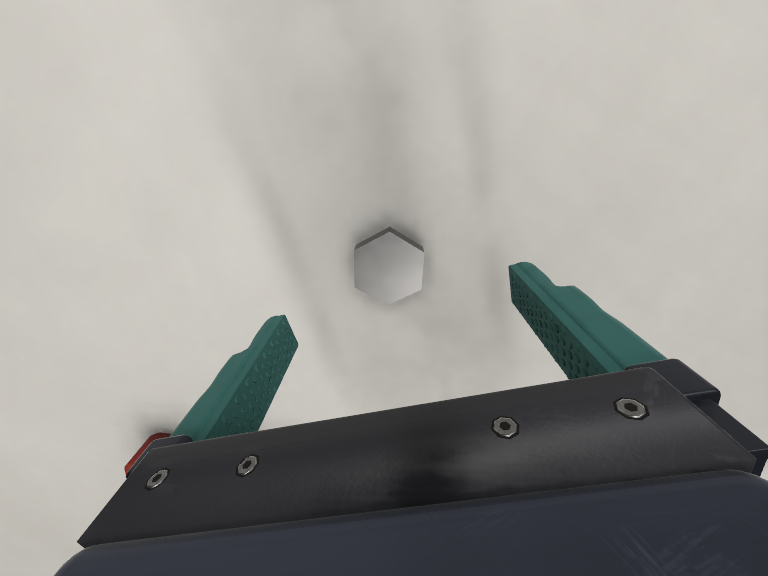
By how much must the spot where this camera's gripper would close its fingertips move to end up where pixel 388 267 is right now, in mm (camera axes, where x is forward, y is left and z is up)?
(39, 3, 23)

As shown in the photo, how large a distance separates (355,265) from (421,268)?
41 mm

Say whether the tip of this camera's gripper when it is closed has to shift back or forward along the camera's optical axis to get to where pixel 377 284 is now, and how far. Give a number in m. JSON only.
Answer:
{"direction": "forward", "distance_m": 0.044}

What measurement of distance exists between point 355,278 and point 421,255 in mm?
44

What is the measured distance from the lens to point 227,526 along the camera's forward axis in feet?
0.169

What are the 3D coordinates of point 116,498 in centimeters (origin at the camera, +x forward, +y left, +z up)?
(6.2, 5.4, -4.3)

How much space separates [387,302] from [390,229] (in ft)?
0.157

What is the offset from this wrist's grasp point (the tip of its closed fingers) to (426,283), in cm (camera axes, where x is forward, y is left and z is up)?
(5.6, -2.3, 1.3)

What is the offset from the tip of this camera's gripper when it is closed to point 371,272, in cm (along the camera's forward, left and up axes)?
(4.0, 1.4, 2.0)

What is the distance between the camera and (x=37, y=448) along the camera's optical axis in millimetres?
295

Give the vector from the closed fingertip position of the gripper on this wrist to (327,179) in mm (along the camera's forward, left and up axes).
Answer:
(28, 39, 74)

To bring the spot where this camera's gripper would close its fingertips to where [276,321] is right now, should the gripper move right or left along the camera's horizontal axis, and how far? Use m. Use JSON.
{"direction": "left", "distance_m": 0.059}

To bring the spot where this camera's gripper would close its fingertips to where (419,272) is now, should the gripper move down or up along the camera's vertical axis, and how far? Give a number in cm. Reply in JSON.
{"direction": "up", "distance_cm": 2.0}

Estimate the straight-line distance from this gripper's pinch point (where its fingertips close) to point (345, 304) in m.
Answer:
0.073

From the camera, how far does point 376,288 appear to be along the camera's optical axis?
0.198 meters

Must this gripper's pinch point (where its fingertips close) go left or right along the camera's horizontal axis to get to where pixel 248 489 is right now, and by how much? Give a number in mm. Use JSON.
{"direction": "left", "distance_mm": 31}

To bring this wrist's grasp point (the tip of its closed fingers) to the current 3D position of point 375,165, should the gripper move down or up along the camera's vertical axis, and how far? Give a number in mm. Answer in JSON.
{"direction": "up", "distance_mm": 81}

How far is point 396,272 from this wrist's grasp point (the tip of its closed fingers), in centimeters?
4.5

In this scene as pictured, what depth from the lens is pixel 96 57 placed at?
6.21 inches

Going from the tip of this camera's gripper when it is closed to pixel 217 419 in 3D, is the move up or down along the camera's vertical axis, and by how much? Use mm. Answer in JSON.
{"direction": "down", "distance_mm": 32}
